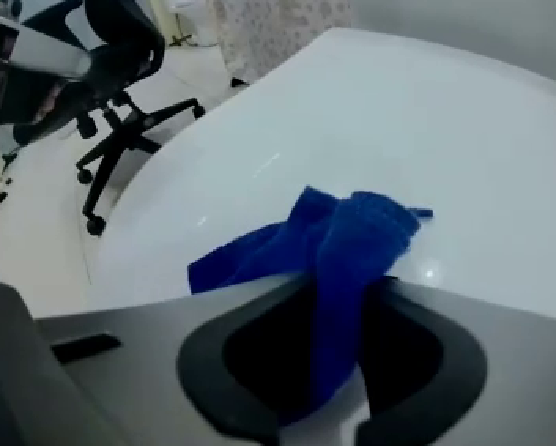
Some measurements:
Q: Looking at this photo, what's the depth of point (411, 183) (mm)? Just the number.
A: 146
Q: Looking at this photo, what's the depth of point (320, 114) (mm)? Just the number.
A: 203
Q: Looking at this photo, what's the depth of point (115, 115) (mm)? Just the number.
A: 815
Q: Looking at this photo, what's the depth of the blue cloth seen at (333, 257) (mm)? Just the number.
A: 93
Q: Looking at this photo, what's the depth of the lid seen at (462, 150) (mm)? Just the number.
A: 137
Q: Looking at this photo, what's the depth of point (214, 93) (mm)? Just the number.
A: 1178
